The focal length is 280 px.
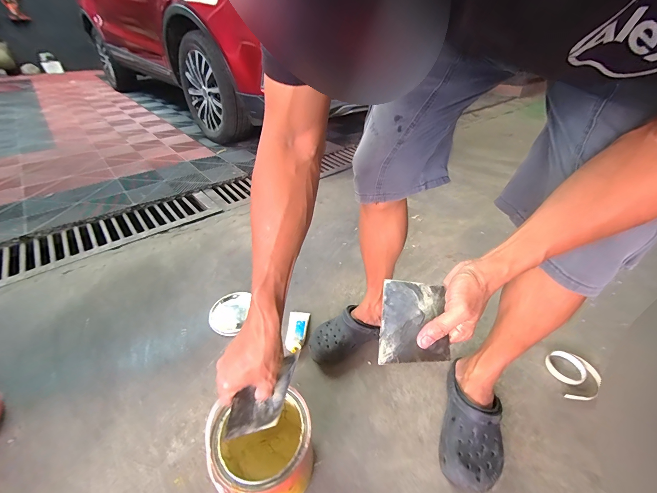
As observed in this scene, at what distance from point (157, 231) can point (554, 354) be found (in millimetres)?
1431

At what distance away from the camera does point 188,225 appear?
1.254 metres

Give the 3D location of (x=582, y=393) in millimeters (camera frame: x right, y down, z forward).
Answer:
(587, 338, 658)

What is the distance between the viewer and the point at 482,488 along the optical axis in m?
0.505

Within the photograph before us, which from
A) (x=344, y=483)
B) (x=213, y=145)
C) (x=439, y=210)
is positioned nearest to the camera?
(x=344, y=483)

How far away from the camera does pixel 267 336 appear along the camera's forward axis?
13.71 inches

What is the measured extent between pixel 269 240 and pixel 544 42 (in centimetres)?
31.8

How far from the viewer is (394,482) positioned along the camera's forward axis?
20.73 inches

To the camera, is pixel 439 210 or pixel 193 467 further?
pixel 439 210

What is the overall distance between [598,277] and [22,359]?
1.170 m

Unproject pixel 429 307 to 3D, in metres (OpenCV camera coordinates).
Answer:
(0.137, 0.082, 0.385)

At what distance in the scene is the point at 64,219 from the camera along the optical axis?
3.997ft

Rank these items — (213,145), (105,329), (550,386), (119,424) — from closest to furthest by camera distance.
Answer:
(119,424), (550,386), (105,329), (213,145)

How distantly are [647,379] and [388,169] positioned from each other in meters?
0.773

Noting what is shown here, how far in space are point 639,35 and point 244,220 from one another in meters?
1.196

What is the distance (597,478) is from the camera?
53.5cm

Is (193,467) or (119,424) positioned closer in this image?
(193,467)

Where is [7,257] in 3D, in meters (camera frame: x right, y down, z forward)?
(-1.229, 0.043, 1.090)

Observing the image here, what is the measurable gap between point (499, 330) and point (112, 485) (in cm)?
77.7

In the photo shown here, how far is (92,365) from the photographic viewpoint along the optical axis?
2.290 ft

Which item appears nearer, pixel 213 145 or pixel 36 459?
pixel 36 459

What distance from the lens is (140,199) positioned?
139.5cm

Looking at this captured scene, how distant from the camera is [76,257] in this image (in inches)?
41.46
